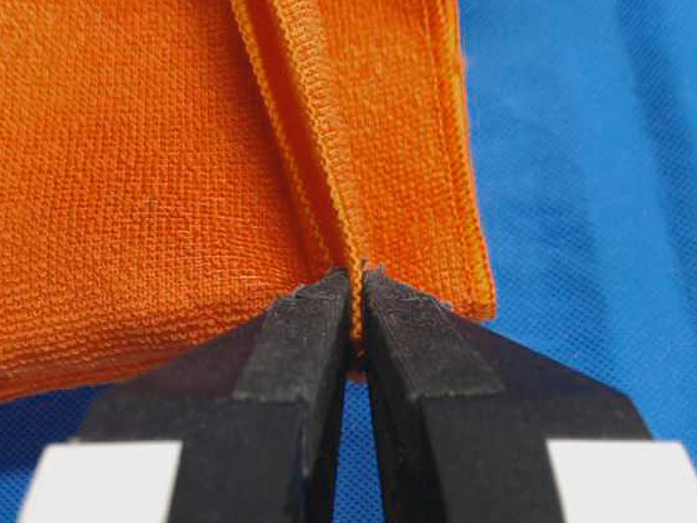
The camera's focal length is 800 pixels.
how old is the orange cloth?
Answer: i can't tell its age from the photo.
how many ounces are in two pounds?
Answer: 32 ounces
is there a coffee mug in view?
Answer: no, there's no coffee mug in view.
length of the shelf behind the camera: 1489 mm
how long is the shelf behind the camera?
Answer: the shelf behind the camera is 1489 mm long.
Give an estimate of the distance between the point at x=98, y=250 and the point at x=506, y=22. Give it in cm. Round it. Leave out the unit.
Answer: 12
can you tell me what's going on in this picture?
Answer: a black gripper is pinching the edge of a folded orange cloth that's lying on a blue fabric surface.
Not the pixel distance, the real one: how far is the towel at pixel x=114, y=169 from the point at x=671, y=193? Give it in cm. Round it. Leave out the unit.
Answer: 13
